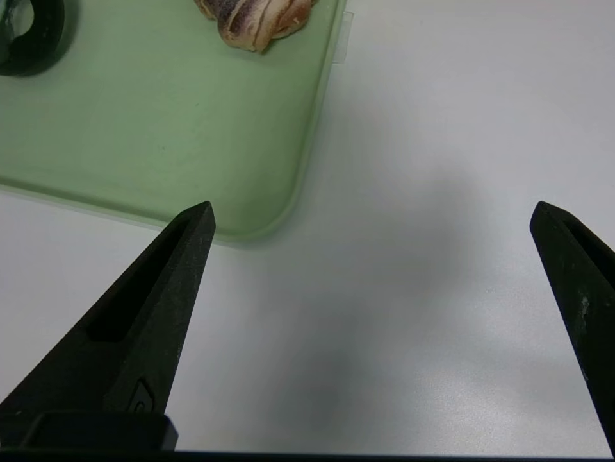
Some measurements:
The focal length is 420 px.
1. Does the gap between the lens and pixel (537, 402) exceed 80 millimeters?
Yes.
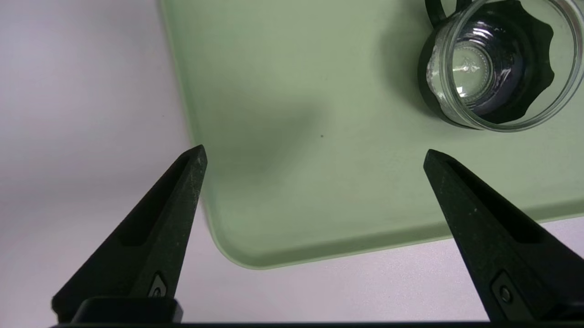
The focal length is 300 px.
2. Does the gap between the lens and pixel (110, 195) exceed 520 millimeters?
No.
